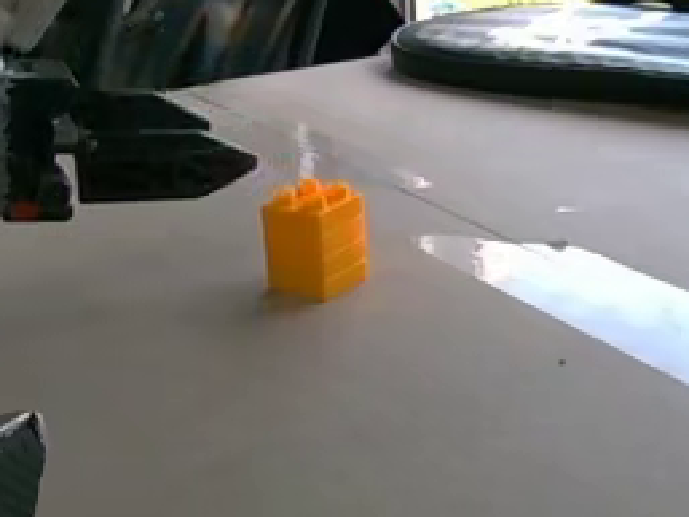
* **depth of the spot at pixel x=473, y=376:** 36.9 centimeters.
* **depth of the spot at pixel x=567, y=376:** 36.4 centimeters.
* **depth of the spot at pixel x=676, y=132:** 62.6 centimeters.
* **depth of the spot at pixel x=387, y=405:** 35.4 centimeters.
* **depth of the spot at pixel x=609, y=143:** 61.2 centimeters.
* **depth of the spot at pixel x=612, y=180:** 54.6 centimeters.
